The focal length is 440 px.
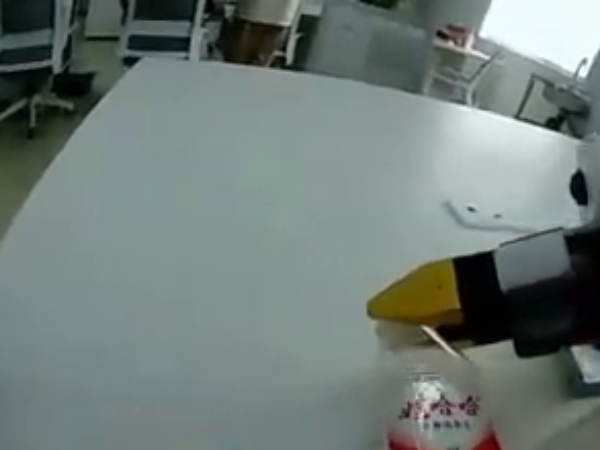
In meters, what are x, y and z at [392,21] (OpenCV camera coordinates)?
(0.294, -0.775, 1.485)

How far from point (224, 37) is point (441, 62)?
176.2cm

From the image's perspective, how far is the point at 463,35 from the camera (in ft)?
11.00

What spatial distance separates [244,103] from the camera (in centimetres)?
65.8

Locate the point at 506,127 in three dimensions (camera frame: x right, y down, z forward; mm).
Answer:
(479, -245, 931)

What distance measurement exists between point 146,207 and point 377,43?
4.496 ft

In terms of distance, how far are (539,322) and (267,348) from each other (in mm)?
160

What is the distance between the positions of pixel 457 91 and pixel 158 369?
9.879 ft

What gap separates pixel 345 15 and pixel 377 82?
0.29 m

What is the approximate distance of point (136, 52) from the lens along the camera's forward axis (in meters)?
2.19

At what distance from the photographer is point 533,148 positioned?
0.83 meters

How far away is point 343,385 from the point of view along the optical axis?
23.9cm

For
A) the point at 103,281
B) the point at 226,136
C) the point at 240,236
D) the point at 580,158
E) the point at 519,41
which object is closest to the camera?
the point at 580,158

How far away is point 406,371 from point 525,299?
63 millimetres

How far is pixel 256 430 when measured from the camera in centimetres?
20.6

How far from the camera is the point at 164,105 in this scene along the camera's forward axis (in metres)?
0.60

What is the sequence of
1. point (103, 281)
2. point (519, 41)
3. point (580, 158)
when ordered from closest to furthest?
point (580, 158) → point (103, 281) → point (519, 41)

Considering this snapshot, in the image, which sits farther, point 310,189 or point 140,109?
point 140,109

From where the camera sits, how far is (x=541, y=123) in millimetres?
2929

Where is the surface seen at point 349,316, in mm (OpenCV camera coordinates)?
(33, 62, 291)

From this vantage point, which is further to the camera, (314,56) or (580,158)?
(314,56)

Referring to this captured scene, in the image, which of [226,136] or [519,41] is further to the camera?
[519,41]

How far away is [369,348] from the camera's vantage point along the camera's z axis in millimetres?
267
